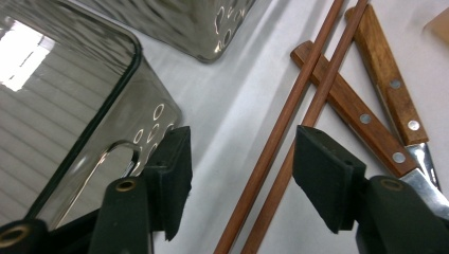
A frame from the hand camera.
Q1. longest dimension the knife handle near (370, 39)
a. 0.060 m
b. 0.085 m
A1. b. 0.085 m

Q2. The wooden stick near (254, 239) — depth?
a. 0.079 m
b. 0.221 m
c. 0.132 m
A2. c. 0.132 m

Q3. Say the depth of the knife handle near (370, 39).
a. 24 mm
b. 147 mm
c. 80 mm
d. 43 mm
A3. b. 147 mm

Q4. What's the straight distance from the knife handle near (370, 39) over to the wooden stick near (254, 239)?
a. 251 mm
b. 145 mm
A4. b. 145 mm

